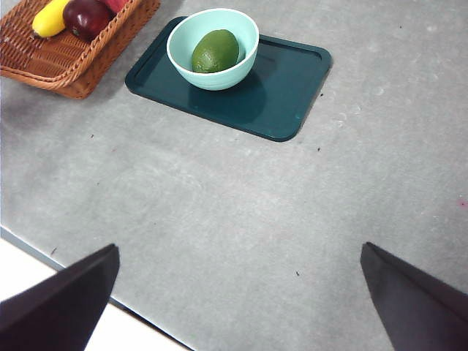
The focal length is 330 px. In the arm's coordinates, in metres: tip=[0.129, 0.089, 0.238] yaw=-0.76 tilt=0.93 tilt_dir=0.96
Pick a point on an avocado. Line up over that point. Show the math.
Avocado: at (216, 51)
Going straight down, the gripper lands at: (282, 326)
Gap right in the image ≈ -0.059 m
Gap up in the image ≈ 0.303 m
Image right, in the arm's axes = (cos(yaw), sin(yaw)) = (cos(-0.76), sin(-0.76)) = (0.725, -0.689)
Image up, in the arm's axes = (-sin(yaw), cos(yaw)) = (0.689, 0.725)
Move = gap right × image right + gap up × image up = -0.059 × (0.725, -0.689) + 0.303 × (0.689, 0.725) = (0.166, 0.260) m
Goal = tip + move = (0.129, 0.089) + (0.166, 0.260) = (0.295, 0.349) m
Distance to move = √(0.166² + 0.260²) = 0.308 m
Lined up before moving (within 0.02 m)? 0.308 ≥ 0.02, so no
